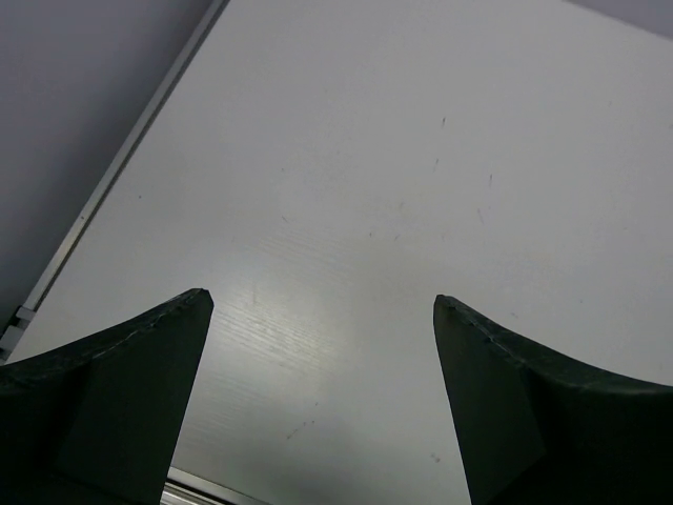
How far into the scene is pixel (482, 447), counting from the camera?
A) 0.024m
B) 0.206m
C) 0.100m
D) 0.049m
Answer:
C) 0.100m
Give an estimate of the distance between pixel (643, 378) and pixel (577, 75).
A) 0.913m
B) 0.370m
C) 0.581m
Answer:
B) 0.370m
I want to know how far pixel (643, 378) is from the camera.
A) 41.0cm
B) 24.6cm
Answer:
A) 41.0cm
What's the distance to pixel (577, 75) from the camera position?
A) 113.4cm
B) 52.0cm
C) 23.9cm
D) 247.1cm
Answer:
B) 52.0cm
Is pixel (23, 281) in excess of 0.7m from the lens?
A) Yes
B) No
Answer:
B) No
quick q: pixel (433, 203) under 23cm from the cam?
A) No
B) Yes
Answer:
A) No
